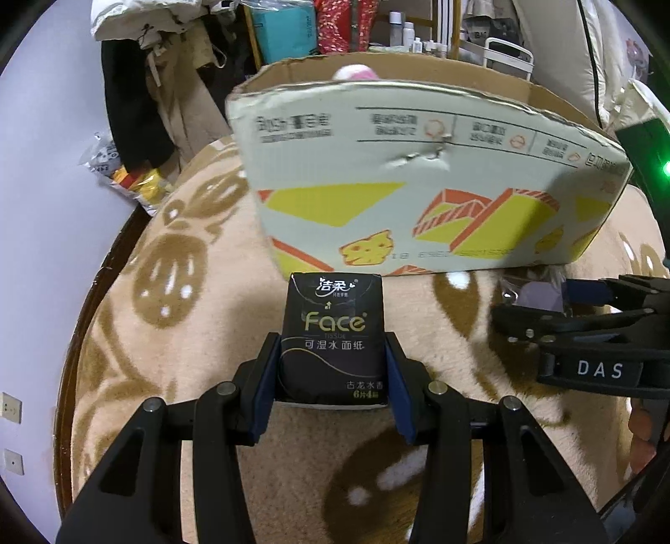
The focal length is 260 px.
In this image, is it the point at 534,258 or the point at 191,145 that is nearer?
the point at 534,258

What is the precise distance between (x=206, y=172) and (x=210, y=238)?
0.430 ft

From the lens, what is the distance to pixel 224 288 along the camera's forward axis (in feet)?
0.567

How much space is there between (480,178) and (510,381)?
4.52 inches

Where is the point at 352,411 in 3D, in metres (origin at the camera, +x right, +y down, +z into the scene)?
(0.011, 0.071, 0.118)

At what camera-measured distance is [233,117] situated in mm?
72

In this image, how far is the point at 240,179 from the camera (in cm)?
24.6

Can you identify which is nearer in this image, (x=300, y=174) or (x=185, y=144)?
(x=300, y=174)

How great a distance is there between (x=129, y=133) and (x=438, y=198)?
0.853 meters

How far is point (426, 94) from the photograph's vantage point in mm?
65

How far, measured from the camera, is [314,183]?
0.098 meters

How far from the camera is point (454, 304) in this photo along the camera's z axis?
0.143m

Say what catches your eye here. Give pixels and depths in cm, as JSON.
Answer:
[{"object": "black rectangular pocket-tissue pack", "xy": [333, 335], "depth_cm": 10.8}]

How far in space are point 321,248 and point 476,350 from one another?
10.5cm

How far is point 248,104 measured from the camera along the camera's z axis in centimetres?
6.9

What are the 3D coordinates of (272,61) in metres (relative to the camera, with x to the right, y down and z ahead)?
(-0.185, -0.668, 0.598)

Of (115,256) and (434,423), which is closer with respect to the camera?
(434,423)

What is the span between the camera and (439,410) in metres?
0.065
